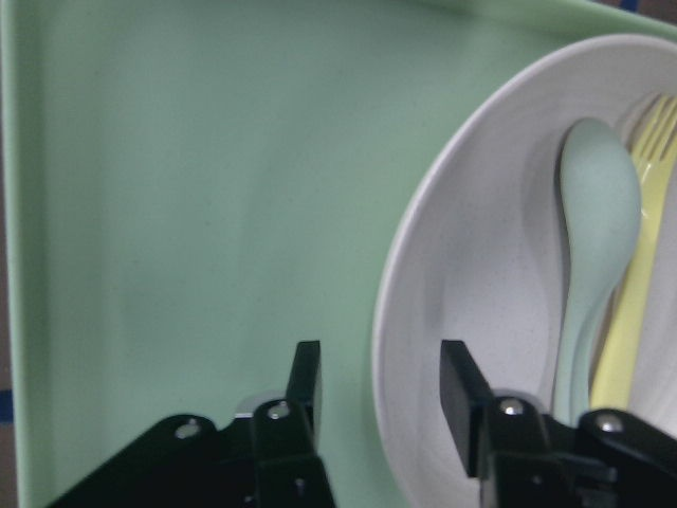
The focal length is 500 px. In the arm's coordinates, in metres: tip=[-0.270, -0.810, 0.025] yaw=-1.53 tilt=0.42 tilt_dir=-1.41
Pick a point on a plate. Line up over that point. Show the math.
Plate: pixel (476, 274)
Spot straight below the gripper: (382, 372)
Gap right in the picture: about 0.047 m
Gap up in the picture: about 0.025 m
Picture right, in the arm's axes = (cos(yaw), sin(yaw)) = (cos(-1.53), sin(-1.53)) = (0.041, -0.999)
Picture up, in the arm's axes = (-sin(yaw), cos(yaw)) = (0.999, 0.041)
Move = gap right * picture right + gap up * picture up = 0.047 * (0.041, -0.999) + 0.025 * (0.999, 0.041) = (0.027, -0.046) m
Target = tip + move = (-0.270, -0.810) + (0.027, -0.046) = (-0.243, -0.856) m
Length of the move = sqrt(0.027^2 + (-0.046)^2) = 0.053 m
Lined up already (within 0.02 m)? 0.053 >= 0.02, so no
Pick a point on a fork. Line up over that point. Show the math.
Fork: pixel (654, 150)
Spot straight below the gripper: (382, 372)
Gap right in the picture: about 0.130 m
Gap up in the picture: about 0.071 m
Picture right, in the arm's axes = (cos(yaw), sin(yaw)) = (cos(-1.53), sin(-1.53)) = (0.041, -0.999)
Picture up, in the arm's axes = (-sin(yaw), cos(yaw)) = (0.999, 0.041)
Move = gap right * picture right + gap up * picture up = 0.130 * (0.041, -0.999) + 0.071 * (0.999, 0.041) = (0.076, -0.127) m
Target = tip + move = (-0.270, -0.810) + (0.076, -0.127) = (-0.194, -0.937) m
Length of the move = sqrt(0.076^2 + (-0.127)^2) = 0.148 m
Lined up already (within 0.02 m)? 0.148 >= 0.02, so no
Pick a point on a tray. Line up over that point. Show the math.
Tray: pixel (217, 161)
Spot straight below the gripper: (382, 372)
Gap right in the picture: about -0.046 m
Gap up in the picture: about 0.067 m
Picture right, in the arm's axes = (cos(yaw), sin(yaw)) = (cos(-1.53), sin(-1.53)) = (0.041, -0.999)
Picture up, in the arm's axes = (-sin(yaw), cos(yaw)) = (0.999, 0.041)
Move = gap right * picture right + gap up * picture up = -0.046 * (0.041, -0.999) + 0.067 * (0.999, 0.041) = (0.065, 0.049) m
Target = tip + move = (-0.270, -0.810) + (0.065, 0.049) = (-0.205, -0.761) m
Length of the move = sqrt(0.065^2 + 0.049^2) = 0.081 m
Lined up already (within 0.02 m)? 0.081 >= 0.02, so no
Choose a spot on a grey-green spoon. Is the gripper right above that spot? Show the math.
Grey-green spoon: pixel (598, 177)
Spot straight below the gripper: (382, 372)
Gap right in the picture: about 0.094 m
Gap up in the picture: about 0.060 m
Picture right, in the arm's axes = (cos(yaw), sin(yaw)) = (cos(-1.53), sin(-1.53)) = (0.041, -0.999)
Picture up, in the arm's axes = (-sin(yaw), cos(yaw)) = (0.999, 0.041)
Move = gap right * picture right + gap up * picture up = 0.094 * (0.041, -0.999) + 0.060 * (0.999, 0.041) = (0.064, -0.091) m
Target = tip + move = (-0.270, -0.810) + (0.064, -0.091) = (-0.206, -0.901) m
Length of the move = sqrt(0.064^2 + (-0.091)^2) = 0.111 m
Lined up (within 0.02 m)? 0.111 >= 0.02, so no
